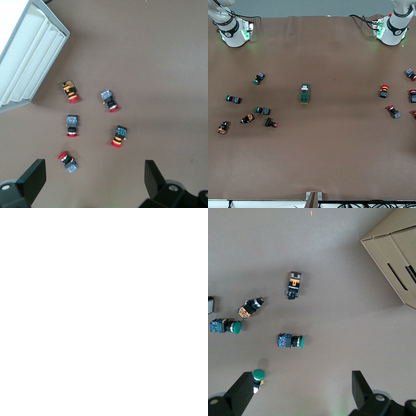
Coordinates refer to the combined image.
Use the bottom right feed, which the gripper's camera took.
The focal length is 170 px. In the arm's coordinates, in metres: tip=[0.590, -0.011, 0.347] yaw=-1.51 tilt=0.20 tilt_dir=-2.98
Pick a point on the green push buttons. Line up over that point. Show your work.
Green push buttons: at (291, 341)
Spot straight below the gripper: (306, 295)
Offset right in the image ~ -0.051 m
Offset up in the image ~ -0.139 m
Image right, in the arm's axes = (cos(yaw), sin(yaw)) = (cos(-1.51), sin(-1.51)) = (0.061, -0.998)
Image up, in the arm's axes = (-sin(yaw), cos(yaw)) = (0.998, 0.061)
Move = offset right * image right + offset up * image up = -0.051 * (0.061, -0.998) + (-0.139) * (0.998, 0.061) = (-0.142, 0.042) m
Goal = tip + move = (0.590, -0.011) + (-0.142, 0.042) = (0.448, 0.031) m
Distance to move = sqrt((-0.142)**2 + 0.042**2) = 0.148 m
Lined up before the move (within 0.02 m)? 0.148 >= 0.02, so no
